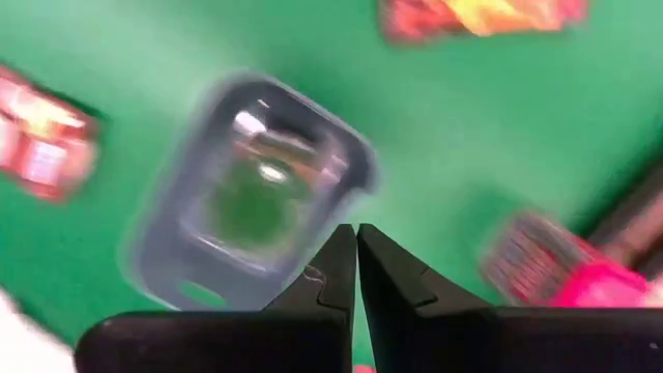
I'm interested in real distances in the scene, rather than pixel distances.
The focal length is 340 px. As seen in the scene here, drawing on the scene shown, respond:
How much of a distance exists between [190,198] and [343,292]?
0.644 ft

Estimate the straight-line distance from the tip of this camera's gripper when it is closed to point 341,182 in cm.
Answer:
13.0

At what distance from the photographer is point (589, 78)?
0.756ft

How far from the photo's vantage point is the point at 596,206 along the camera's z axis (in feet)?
0.85

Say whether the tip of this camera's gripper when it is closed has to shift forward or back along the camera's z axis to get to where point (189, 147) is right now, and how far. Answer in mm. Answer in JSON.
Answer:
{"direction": "forward", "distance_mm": 74}

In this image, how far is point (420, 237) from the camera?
26.7cm

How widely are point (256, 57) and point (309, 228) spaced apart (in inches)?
4.95

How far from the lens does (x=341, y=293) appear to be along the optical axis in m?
0.06

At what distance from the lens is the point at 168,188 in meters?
0.19

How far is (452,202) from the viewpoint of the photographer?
25.8 centimetres

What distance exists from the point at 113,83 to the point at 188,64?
0.179 feet

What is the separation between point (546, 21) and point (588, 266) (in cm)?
15.2

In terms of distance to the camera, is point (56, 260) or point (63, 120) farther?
point (56, 260)

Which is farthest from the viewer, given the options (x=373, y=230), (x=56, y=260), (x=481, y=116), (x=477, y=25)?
(x=56, y=260)

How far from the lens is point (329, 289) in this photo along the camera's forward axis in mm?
65

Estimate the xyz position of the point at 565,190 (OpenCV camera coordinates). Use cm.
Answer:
(18.0, 0.4, 25.5)

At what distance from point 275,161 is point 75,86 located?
147 mm

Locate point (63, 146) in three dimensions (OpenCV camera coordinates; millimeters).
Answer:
(-176, -25, 221)

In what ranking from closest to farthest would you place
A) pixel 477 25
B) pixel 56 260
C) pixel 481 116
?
pixel 477 25, pixel 481 116, pixel 56 260

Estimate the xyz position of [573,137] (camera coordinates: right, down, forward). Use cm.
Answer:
(17.8, -3.4, 24.3)

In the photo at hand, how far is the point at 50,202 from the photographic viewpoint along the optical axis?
0.26m

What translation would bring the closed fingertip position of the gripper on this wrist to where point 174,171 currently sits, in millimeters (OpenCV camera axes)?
(-96, -26, 77)

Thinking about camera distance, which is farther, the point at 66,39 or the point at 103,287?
the point at 103,287

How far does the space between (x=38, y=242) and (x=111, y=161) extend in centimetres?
9.8

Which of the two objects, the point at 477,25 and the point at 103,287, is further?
the point at 103,287

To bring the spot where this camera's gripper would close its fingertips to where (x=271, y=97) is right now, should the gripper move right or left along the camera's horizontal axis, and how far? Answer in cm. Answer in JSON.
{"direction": "left", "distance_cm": 4.3}

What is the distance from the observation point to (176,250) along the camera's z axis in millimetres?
234
